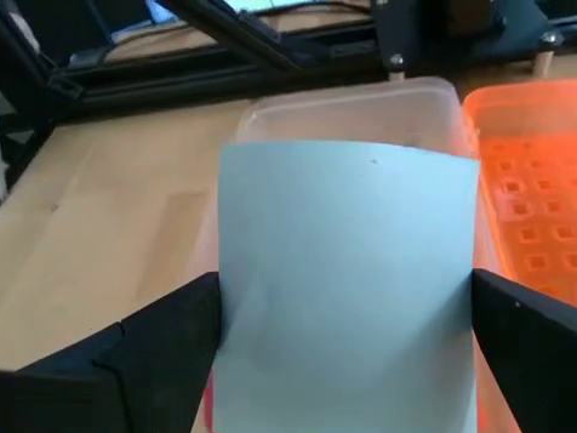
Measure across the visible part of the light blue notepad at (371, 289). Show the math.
Physical size ≈ 6.1 cm
Edge pixels: (220, 288), (469, 290)
Size in the image = √((469 - 220)² + (290 - 288)²) = 249 px
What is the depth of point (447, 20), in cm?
28.6
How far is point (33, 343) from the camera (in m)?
0.208
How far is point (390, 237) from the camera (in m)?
0.085
